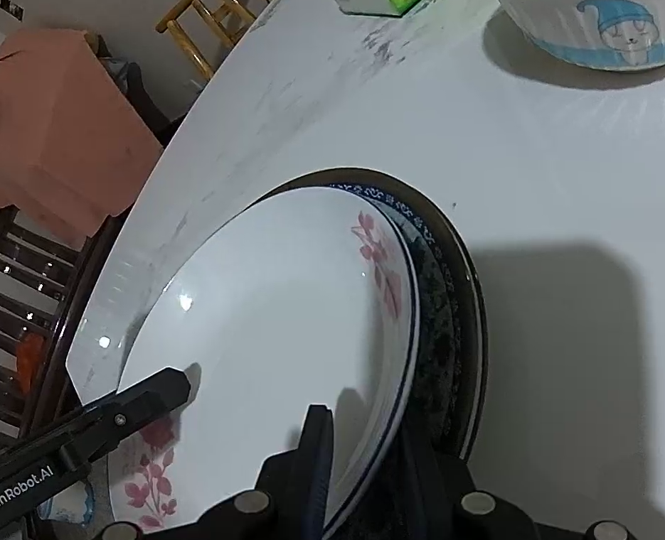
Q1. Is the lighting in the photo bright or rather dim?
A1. The lighting is rather dim, with soft shadows on the table.

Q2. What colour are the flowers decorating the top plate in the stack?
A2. The flowers are pink.

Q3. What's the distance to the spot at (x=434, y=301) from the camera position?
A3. About 5.1 inches.

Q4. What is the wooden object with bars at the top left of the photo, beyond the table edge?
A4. Part of a light wooden chair or stool

